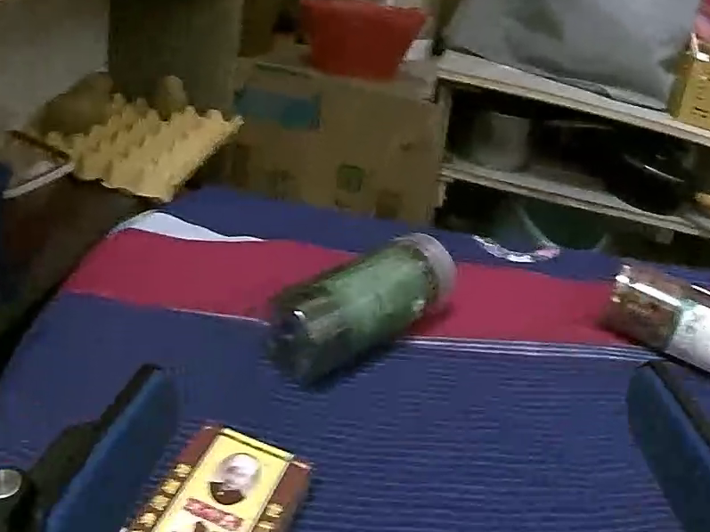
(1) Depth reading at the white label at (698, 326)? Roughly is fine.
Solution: The depth is 36 centimetres.
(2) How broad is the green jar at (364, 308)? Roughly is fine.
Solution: Around 6 centimetres across.
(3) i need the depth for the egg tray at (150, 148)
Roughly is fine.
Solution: Around 73 centimetres.
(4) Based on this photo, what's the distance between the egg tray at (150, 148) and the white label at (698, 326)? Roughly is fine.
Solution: Around 71 centimetres.
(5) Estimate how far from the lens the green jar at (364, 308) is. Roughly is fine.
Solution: 32 centimetres.
